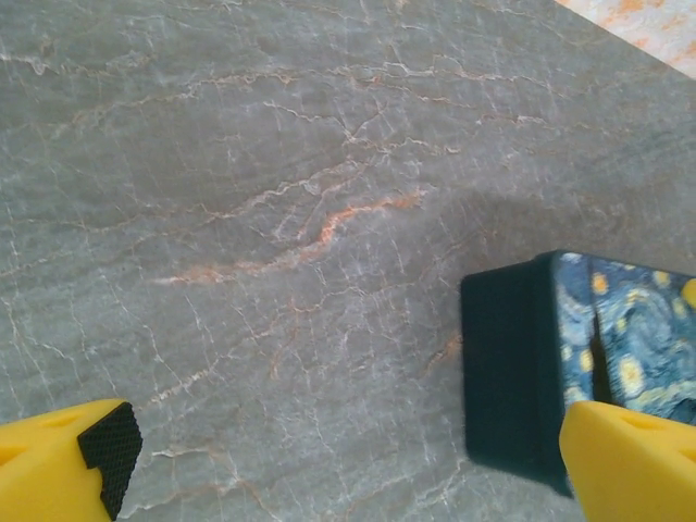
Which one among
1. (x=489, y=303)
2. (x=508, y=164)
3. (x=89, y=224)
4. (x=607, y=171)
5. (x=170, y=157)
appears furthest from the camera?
(x=607, y=171)

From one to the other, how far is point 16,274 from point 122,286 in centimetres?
4.1

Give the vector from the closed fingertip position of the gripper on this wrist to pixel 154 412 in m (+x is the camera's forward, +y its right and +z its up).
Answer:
(0.101, -0.087, -0.034)

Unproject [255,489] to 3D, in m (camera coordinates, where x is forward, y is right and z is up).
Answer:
(0.207, -0.043, -0.111)

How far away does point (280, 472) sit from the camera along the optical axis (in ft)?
0.704

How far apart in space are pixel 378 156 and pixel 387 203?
1.30 inches

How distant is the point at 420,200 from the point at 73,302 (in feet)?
0.690

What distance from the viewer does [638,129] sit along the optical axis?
458 millimetres

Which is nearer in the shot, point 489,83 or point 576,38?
point 489,83

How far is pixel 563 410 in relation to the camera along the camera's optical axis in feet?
0.692

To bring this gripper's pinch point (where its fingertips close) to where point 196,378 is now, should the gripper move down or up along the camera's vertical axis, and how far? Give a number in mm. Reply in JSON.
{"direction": "down", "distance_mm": 22}

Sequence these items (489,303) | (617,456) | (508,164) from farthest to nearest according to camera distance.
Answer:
1. (508,164)
2. (489,303)
3. (617,456)

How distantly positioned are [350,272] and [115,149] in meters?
0.140

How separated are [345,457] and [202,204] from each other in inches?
6.12

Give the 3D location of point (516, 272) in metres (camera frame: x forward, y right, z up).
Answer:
(0.252, 0.102, -0.006)

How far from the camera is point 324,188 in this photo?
0.259 metres

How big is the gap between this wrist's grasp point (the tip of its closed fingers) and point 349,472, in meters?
0.159

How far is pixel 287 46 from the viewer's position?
10.52 inches

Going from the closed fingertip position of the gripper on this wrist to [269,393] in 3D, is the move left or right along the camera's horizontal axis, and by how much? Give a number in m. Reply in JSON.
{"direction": "left", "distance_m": 0.039}

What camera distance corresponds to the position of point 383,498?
0.238 meters

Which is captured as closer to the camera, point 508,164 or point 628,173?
point 508,164

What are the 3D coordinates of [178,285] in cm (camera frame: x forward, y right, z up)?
(21.0, -8.0, -1.1)

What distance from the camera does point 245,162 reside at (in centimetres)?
23.9

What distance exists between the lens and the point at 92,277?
0.193 meters

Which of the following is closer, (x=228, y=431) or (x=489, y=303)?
(x=228, y=431)

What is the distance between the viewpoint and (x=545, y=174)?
36.5 cm

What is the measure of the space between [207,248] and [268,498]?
0.421 feet
